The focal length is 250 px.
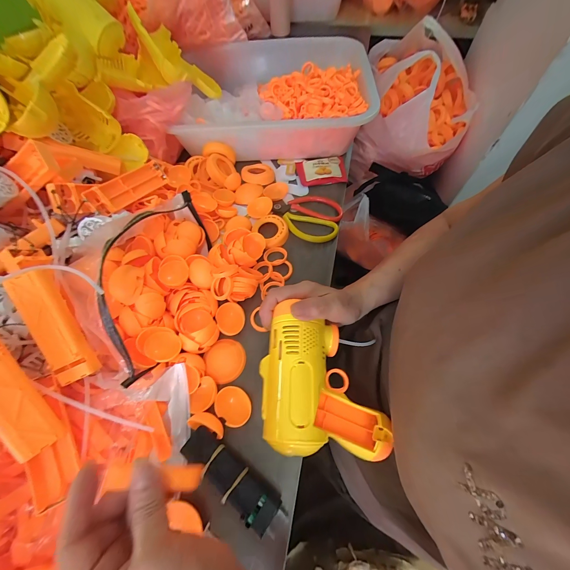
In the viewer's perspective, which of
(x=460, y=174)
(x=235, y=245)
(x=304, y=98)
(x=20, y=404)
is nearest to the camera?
(x=20, y=404)

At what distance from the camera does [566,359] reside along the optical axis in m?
0.129

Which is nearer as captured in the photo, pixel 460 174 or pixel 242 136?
pixel 242 136

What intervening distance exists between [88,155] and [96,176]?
0.026 meters

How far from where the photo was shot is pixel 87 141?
0.362 metres

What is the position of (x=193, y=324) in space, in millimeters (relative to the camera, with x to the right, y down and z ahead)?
(-115, 49, 315)

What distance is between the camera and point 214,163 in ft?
1.404

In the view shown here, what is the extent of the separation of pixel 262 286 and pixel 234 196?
181 mm

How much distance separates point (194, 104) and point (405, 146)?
0.477 m

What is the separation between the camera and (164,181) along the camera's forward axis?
37.4 centimetres

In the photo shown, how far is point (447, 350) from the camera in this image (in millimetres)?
178

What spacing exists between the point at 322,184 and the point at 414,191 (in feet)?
1.145

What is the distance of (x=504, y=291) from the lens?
0.161 metres

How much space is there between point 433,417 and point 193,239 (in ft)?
1.085

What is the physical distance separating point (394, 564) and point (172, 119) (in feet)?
2.343

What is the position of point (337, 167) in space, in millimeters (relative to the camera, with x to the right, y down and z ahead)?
(94, -211, 456)

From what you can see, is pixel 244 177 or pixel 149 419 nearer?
pixel 149 419

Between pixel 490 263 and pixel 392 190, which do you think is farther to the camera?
pixel 392 190

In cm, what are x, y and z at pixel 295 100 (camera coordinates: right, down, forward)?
(1.7, -31.1, 42.5)

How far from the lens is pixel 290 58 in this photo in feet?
1.709

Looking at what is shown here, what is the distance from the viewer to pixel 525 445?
5.12 inches

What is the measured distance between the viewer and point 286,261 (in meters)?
0.376

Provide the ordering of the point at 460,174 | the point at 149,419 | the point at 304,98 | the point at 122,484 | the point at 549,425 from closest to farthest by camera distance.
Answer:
the point at 549,425 → the point at 122,484 → the point at 149,419 → the point at 304,98 → the point at 460,174
